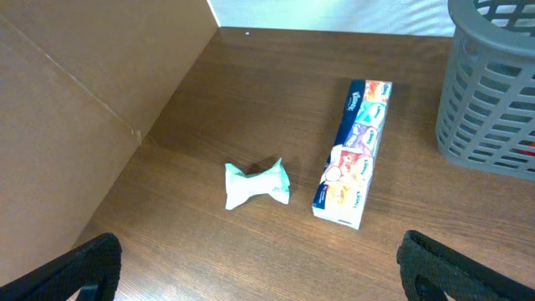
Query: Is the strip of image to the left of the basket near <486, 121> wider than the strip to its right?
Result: yes
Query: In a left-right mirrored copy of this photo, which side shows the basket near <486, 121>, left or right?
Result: left
